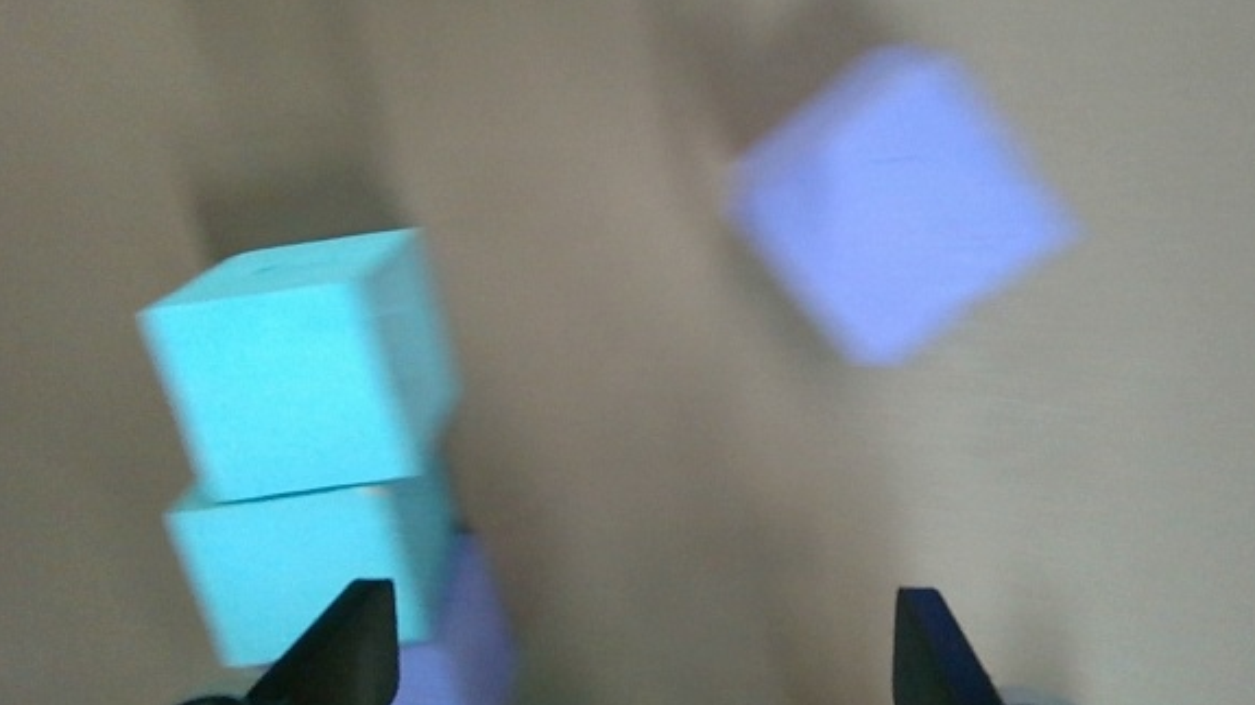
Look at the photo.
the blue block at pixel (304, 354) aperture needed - 84 millimetres
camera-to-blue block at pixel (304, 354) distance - 236 millimetres
